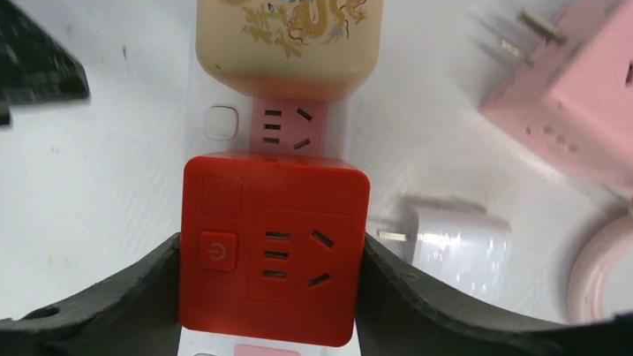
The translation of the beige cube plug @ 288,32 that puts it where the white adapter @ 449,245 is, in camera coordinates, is 3 in right, 3 in down and 2 in forward.
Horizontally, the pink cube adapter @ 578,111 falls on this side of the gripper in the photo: right
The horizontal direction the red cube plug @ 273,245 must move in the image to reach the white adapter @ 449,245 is right.
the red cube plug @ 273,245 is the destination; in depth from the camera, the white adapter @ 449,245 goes closer
